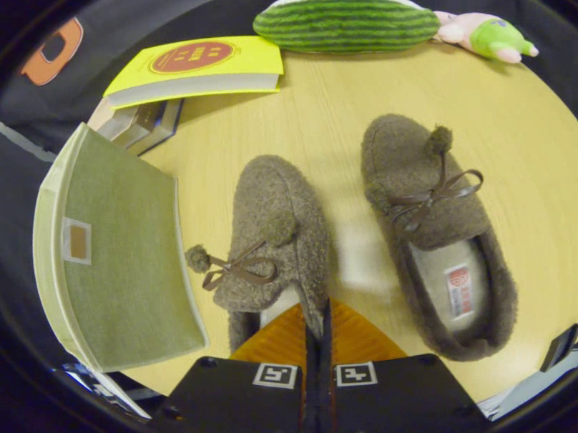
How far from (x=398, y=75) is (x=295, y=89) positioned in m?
0.162

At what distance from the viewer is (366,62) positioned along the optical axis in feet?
0.914

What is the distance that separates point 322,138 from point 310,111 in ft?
0.201

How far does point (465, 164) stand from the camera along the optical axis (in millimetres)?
186

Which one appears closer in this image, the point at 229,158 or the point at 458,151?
the point at 458,151

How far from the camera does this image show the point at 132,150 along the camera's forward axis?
337 millimetres

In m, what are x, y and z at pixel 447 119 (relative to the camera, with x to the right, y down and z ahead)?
(0.192, -0.138, 0.209)

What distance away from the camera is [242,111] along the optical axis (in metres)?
0.319

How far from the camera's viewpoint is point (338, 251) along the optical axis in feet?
0.655

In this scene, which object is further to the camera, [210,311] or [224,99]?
[224,99]

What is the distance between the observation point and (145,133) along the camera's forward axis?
12.08 inches

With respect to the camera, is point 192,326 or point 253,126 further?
point 253,126

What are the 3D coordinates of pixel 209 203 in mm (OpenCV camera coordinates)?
(-97, -17, 267)

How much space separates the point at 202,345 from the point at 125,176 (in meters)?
0.227

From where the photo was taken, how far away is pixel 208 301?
0.745 feet

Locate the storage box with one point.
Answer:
[116,256]

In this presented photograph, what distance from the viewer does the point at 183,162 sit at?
314 mm

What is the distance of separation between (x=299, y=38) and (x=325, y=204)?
1.025ft
